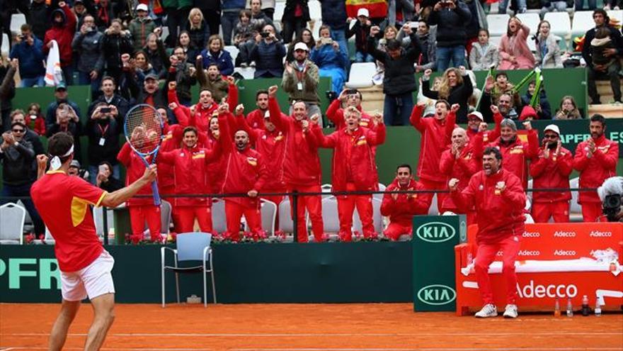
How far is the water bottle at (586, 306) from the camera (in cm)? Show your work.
Edges: (586, 295), (586, 315)
Actual span ≈ 24.7 cm
Span in the image = 315 − 295 = 20 px
Focal length ≈ 1290 px
Depth = focal length × actual span / span in the image = 1290 × 24.7 / 20 = 1593.2 cm
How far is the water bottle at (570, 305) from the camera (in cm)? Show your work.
Edges: (569, 297), (570, 316)
Actual span ≈ 23.3 cm
Span in the image = √((570 − 569)² + (316 − 297)²) = 19 px
Depth = focal length × actual span / span in the image = 1290 × 23.3 / 19 = 1581.9 cm
